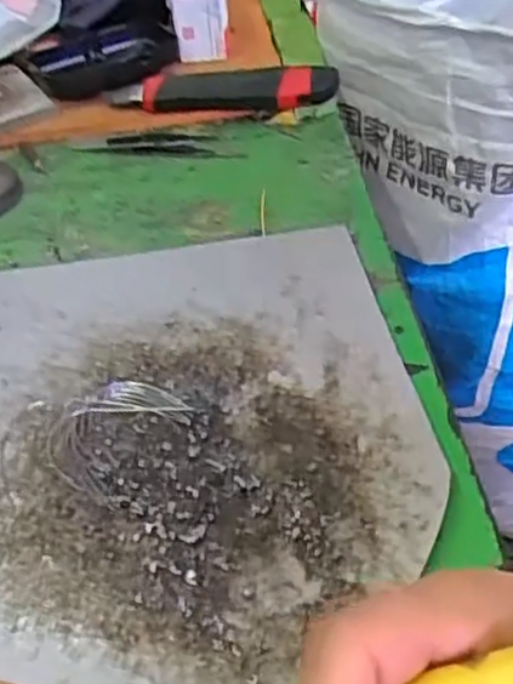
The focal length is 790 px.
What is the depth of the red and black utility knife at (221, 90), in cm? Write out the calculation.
Edges: (104, 95), (337, 87)
Physical size across the line of sight ≈ 16.8 cm
Size in pixels = √((337 - 104)² + (95 - 87)²) = 233 px
Distance = focal length · physical size / size in pixels = 790 · 16.8 / 233 = 57.0 cm
